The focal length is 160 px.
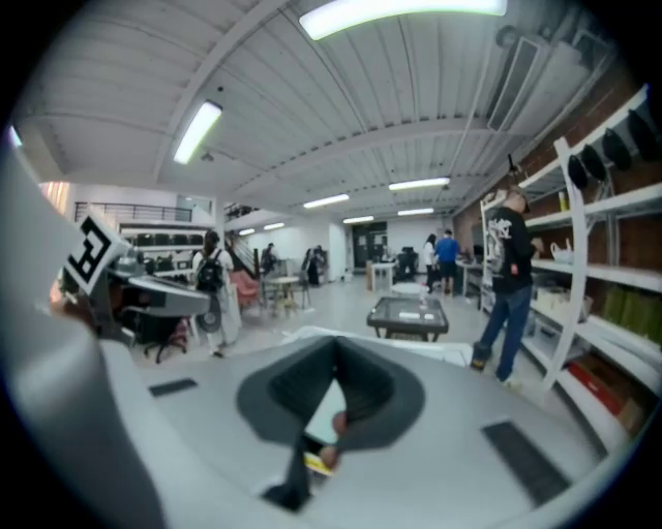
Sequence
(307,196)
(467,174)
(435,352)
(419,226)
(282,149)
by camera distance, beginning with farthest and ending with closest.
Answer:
(419,226) → (307,196) → (467,174) → (282,149) → (435,352)

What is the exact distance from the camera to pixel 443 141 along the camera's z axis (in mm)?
1827

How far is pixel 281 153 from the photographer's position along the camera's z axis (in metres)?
2.302

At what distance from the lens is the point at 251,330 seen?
2363 millimetres

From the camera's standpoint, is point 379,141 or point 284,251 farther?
point 284,251

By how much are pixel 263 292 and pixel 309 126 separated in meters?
3.419

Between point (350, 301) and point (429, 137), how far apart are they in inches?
141.75

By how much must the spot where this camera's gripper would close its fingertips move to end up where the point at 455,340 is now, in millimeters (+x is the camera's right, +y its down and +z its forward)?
(1584, 999, 1498)

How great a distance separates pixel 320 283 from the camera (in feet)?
18.701

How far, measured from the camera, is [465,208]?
3806mm

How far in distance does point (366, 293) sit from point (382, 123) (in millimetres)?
3756

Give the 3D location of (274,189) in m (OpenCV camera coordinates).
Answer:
(-1.601, -1.876, 3.750)

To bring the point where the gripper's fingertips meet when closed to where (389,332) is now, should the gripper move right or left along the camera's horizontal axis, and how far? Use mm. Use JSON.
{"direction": "right", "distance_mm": 560}

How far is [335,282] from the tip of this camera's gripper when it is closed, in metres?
5.836

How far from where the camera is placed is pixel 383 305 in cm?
145.9

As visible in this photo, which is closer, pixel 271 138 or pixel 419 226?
pixel 271 138

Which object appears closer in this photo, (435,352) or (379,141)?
(435,352)

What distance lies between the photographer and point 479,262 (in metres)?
2.960

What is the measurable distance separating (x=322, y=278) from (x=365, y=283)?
1620 millimetres

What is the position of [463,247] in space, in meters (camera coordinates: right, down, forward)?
(4.149, -0.419, 4.175)

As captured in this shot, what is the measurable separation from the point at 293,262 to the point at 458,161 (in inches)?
224.94

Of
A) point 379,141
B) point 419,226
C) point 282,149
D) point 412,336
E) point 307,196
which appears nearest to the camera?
point 412,336

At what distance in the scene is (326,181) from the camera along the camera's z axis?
11.516 feet

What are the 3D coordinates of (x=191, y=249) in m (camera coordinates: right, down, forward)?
(-2.859, -0.218, 2.452)

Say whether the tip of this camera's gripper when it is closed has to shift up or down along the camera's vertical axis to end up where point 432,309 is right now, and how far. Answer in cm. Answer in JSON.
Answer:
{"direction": "down", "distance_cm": 38.5}

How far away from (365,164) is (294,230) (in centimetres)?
365.8

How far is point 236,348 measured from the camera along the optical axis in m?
1.789
